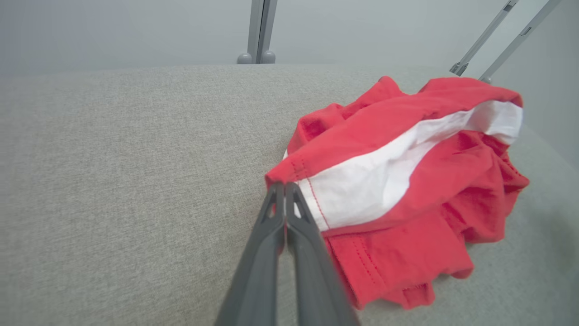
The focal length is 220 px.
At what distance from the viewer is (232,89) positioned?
10.25 inches

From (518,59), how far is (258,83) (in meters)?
1.112

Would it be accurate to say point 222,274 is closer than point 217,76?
Yes

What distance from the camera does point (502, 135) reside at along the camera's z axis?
19.5 cm

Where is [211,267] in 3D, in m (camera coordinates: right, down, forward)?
(-0.048, 0.058, 0.136)

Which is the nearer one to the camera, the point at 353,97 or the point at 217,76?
the point at 217,76

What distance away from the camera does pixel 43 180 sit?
0.142 m

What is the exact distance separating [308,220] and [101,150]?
0.178 meters

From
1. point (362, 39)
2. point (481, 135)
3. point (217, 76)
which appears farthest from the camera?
point (362, 39)

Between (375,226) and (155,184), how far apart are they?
0.152 metres

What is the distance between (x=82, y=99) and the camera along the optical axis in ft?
0.653

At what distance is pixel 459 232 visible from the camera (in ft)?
0.553

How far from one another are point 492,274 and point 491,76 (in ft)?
3.655

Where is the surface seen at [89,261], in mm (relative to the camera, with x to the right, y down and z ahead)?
(-114, 50, 121)

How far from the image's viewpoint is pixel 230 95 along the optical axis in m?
0.251

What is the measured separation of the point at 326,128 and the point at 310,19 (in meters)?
0.567

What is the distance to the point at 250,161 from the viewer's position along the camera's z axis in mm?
193

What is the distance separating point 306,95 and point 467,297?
26.2cm

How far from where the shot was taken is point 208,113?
22.0cm

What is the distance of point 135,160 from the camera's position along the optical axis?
0.168 m

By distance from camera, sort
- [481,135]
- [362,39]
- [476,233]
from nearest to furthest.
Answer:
[476,233] < [481,135] < [362,39]

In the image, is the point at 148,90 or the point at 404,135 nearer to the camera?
the point at 404,135

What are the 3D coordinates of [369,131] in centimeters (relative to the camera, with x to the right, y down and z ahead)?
(4.6, -2.4, 12.9)
